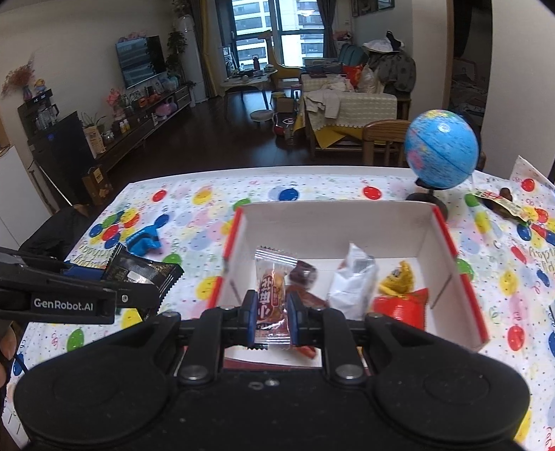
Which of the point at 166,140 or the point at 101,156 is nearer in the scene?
the point at 101,156

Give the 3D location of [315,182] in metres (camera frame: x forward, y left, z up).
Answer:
(0.573, -0.083, 0.095)

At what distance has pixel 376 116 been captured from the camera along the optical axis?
1.75 m

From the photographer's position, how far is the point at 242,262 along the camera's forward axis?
352 mm

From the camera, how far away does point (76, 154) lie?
1.78 metres

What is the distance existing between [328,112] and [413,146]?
1559 mm

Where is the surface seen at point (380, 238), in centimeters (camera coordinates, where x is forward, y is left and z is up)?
(36.8, -15.2, -1.8)

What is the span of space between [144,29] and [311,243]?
4327mm

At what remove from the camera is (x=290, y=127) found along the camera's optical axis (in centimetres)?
230.9

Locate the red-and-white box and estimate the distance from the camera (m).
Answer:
(451,256), 0.261 m

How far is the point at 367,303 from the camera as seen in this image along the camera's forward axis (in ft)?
1.03

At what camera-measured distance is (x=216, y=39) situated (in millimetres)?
3794

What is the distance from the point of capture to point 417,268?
371 mm

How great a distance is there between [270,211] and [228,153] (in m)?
2.25

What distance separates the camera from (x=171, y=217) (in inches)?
21.01

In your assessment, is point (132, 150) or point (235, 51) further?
point (235, 51)

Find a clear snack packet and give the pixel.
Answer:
[273, 298]

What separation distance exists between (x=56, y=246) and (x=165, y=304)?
0.49m

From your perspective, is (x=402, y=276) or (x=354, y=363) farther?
(x=402, y=276)
